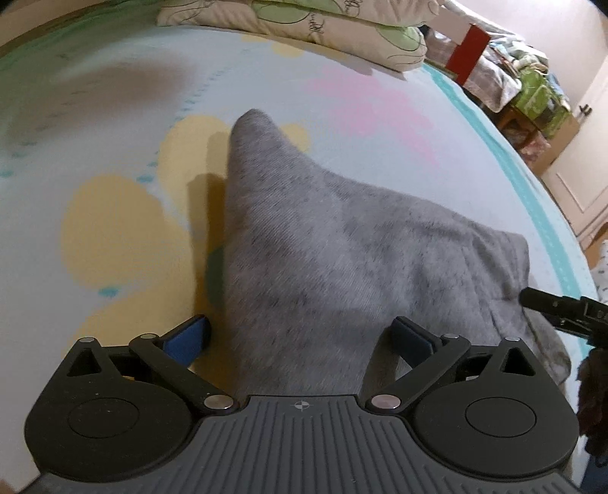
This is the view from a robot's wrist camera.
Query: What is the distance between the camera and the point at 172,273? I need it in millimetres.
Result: Approximately 143 mm.
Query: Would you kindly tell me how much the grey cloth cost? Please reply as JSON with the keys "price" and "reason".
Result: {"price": null, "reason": "The price cannot be determined from the photo."}
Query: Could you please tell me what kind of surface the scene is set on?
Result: A bed with a floral sheet
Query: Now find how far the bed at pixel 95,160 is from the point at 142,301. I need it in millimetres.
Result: Approximately 133 mm.
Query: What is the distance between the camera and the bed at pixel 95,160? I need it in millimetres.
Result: Approximately 169 mm.
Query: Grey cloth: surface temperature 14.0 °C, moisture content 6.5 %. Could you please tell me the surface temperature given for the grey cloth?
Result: The surface temperature given for the grey cloth is 14.0 °C.
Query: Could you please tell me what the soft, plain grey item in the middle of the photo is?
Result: It is a piece of grey fabric, possibly a garment, draped into a raised shape.
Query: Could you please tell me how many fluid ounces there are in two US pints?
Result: 32 US fluid ounces
